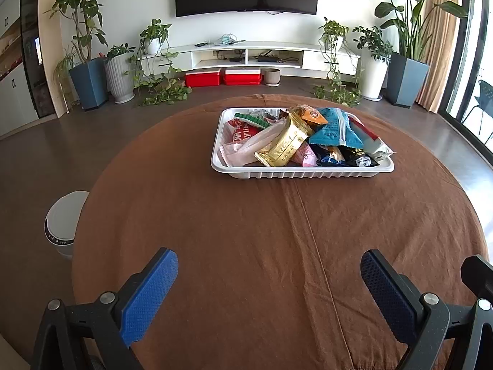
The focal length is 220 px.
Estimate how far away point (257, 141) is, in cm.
30.0
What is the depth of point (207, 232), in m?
0.243
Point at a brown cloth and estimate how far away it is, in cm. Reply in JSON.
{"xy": [268, 318], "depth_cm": 17.7}
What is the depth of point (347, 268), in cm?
21.6
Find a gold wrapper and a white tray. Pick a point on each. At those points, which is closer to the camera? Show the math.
Gold wrapper: at (296, 131), depth ≈ 30.1 cm
White tray: at (222, 135), depth ≈ 35.0 cm
Comparison: 30.1 < 35.0
Closer: gold wrapper
